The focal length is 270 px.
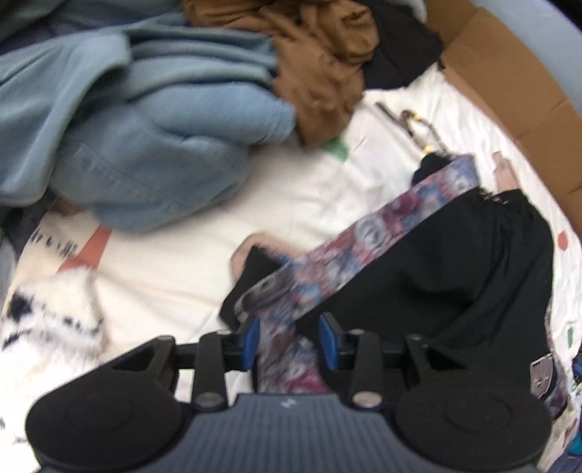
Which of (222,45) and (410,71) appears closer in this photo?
(222,45)

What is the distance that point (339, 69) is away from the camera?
0.26m

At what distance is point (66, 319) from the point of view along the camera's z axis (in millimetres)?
172

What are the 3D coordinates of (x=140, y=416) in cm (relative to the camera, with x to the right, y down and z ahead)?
(-3.4, 3.7, 4.7)

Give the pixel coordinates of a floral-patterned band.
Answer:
(367, 233)

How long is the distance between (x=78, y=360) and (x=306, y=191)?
282 millimetres

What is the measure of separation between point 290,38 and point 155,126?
191mm

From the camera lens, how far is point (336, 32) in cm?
23.3

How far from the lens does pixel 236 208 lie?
10.44 inches

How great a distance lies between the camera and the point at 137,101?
0.512 ft

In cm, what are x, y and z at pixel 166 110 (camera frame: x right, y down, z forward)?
(-9.1, -10.7, 16.4)

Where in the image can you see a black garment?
(455, 262)

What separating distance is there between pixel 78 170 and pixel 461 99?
64.5 cm

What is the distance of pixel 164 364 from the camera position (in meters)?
0.07

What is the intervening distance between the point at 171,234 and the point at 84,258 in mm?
98

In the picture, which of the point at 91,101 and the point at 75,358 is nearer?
the point at 91,101

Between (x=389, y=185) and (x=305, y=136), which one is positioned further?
(x=389, y=185)

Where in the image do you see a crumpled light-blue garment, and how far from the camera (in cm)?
(146, 138), 15.4 cm

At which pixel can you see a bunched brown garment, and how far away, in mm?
[320, 62], 234 mm

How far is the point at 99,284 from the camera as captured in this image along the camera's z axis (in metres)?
0.21

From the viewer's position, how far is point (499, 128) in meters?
0.43
